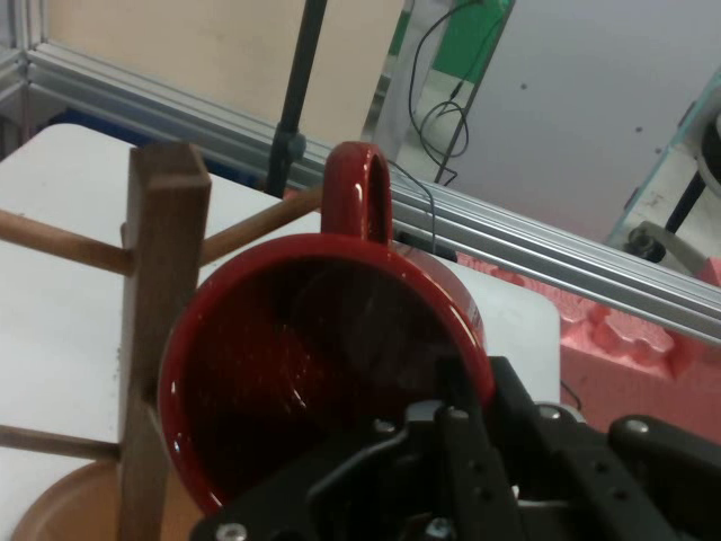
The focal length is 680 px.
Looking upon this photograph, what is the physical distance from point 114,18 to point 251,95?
8.21 inches

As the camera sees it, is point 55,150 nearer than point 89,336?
No

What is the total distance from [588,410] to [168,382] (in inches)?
43.47

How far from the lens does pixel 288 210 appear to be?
0.873ft

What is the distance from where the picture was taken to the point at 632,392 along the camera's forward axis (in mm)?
1130

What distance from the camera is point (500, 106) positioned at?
104.7 centimetres

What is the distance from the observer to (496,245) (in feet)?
3.070

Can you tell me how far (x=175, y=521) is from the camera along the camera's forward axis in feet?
1.475

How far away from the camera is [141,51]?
0.968m

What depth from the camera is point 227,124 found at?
92.5 centimetres

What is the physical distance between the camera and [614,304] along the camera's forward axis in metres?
0.963

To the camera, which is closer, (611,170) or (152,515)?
(152,515)

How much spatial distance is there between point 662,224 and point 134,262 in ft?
7.043

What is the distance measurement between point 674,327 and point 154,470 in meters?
0.830

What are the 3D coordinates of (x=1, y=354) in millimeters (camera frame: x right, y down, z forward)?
(-274, 65, 524)

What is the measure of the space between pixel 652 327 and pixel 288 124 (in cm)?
69.9

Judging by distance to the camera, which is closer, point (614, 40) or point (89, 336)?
point (89, 336)

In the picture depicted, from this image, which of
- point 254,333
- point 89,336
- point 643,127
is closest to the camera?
point 254,333

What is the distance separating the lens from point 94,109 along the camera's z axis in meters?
0.945

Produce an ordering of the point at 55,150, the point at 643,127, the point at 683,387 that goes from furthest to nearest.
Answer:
the point at 683,387 > the point at 643,127 > the point at 55,150

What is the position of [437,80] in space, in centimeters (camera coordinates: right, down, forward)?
(29.0, -72.2, 260.3)

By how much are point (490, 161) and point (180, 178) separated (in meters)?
0.923

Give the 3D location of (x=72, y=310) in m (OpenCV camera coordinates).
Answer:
(-0.241, 0.034, 0.573)
